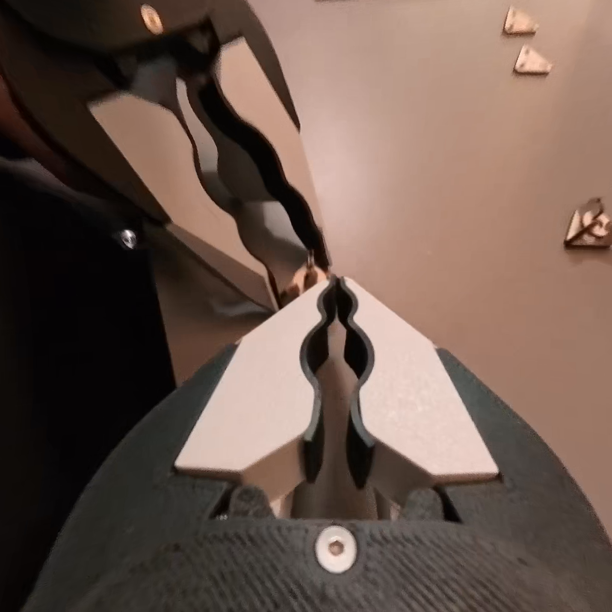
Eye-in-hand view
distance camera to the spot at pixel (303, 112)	9.0 in
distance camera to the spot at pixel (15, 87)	4.2 in
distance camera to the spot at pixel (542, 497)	2.2 in
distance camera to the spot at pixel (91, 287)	7.0 in
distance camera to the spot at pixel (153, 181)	5.0 in
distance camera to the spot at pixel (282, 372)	3.4 in
